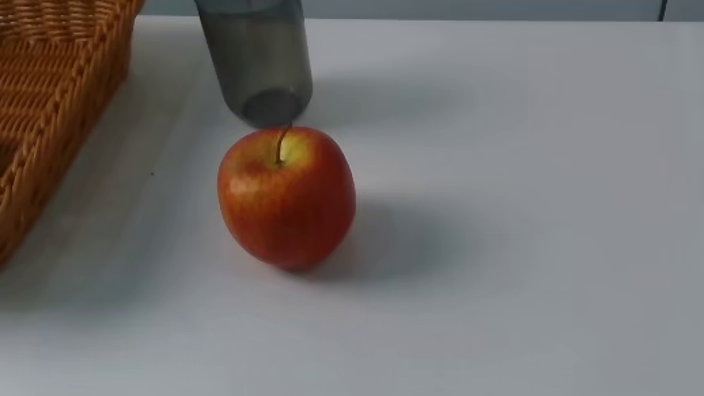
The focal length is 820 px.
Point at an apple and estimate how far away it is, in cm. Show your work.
Pixel: (284, 180)
Endpoints: (277, 130), (297, 269)
Size in pixels = √((297 - 277)² + (269 - 130)²) = 140 px
Actual size ≈ 8.1 cm
Depth = focal length · actual size / size in pixels = 820 · 8.1 / 140 = 47.4 cm
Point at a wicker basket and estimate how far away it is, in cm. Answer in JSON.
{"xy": [46, 23], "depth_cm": 64.3}
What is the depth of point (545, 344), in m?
0.441
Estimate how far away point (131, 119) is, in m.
0.593
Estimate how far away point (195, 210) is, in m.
0.527
